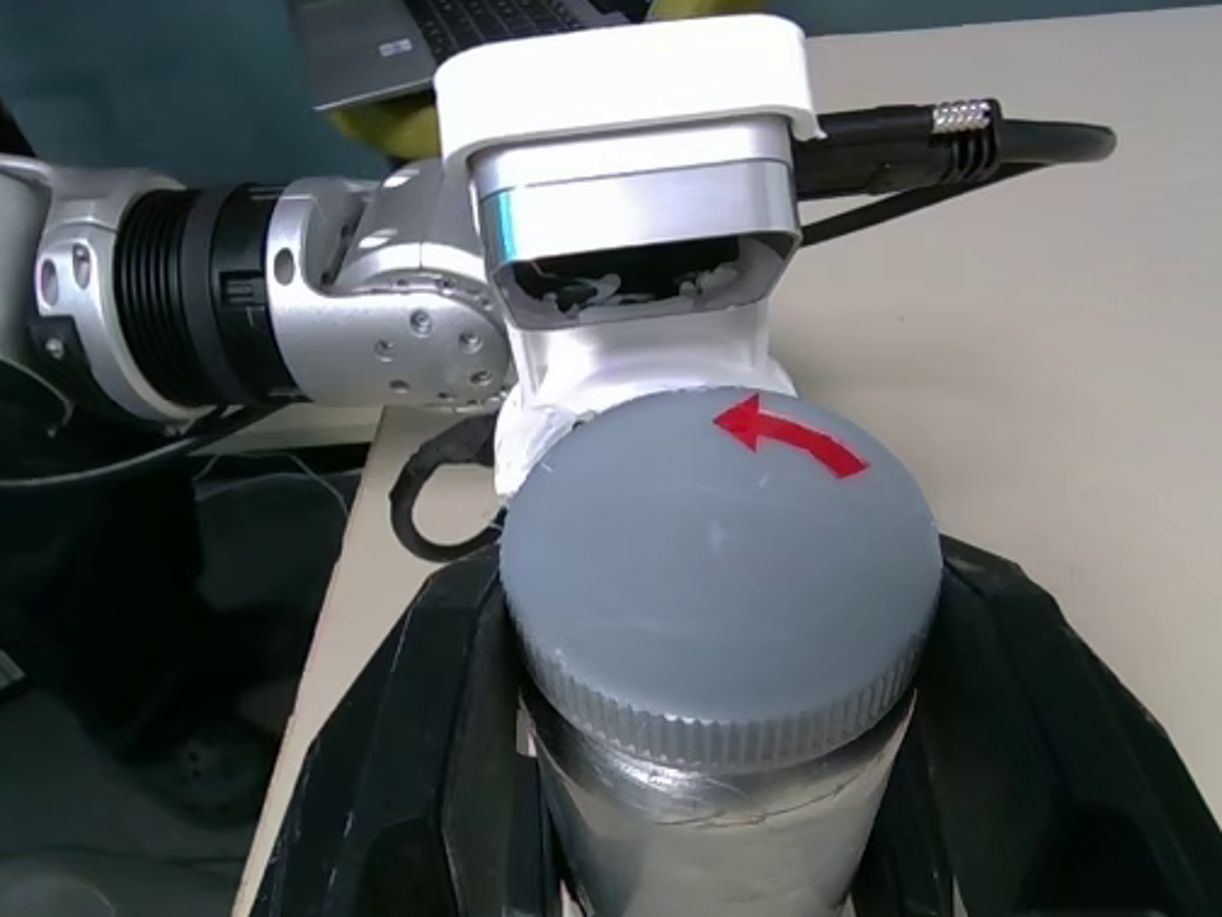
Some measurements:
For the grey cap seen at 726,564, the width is 0.05 m.
